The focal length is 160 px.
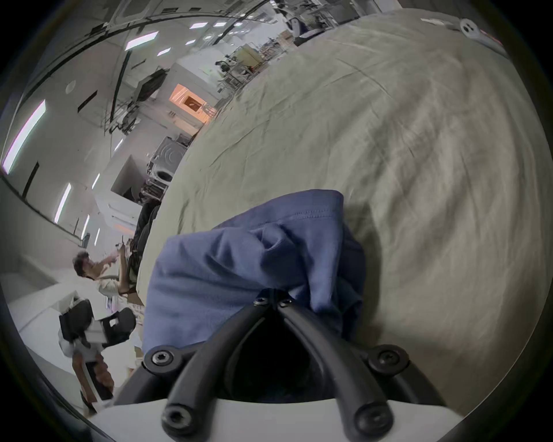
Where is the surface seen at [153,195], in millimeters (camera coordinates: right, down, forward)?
(-5304, -1110, 5683)

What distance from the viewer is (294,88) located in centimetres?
24.0

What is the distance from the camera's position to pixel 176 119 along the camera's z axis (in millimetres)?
5541

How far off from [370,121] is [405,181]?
2.75 inches

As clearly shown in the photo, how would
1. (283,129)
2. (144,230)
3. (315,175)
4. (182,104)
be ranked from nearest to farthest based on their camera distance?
(315,175), (283,129), (144,230), (182,104)

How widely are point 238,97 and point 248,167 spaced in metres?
0.645

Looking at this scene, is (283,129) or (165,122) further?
(165,122)

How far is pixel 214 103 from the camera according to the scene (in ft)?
17.657

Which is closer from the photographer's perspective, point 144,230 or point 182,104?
point 144,230

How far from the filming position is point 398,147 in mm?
89

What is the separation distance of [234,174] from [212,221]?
7.8 cm

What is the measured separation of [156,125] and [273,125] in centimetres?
877.7

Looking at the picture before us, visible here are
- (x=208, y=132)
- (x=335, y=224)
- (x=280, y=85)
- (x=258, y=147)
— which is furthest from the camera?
(x=208, y=132)

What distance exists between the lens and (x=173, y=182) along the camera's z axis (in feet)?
2.726

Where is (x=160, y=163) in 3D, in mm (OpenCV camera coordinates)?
(-1849, -927, 2079)

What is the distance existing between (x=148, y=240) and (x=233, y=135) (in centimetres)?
97.5

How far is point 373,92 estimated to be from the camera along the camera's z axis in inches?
4.63

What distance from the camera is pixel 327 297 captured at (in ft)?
0.249

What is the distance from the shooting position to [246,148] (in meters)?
0.249

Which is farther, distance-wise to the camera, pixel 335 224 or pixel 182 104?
pixel 182 104

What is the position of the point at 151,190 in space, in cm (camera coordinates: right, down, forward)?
(-539.6, -134.0, 565.5)

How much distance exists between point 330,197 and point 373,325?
79mm

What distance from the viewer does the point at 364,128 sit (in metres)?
0.114
